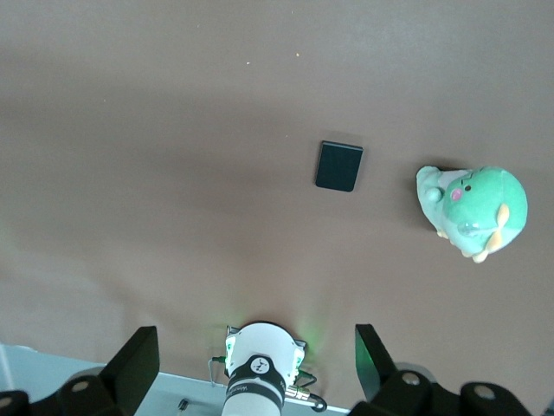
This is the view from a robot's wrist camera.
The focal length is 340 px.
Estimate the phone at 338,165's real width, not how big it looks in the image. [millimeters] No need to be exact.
74
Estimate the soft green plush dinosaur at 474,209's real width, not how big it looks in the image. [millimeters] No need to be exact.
158
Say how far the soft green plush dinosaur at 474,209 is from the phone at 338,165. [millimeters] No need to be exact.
235
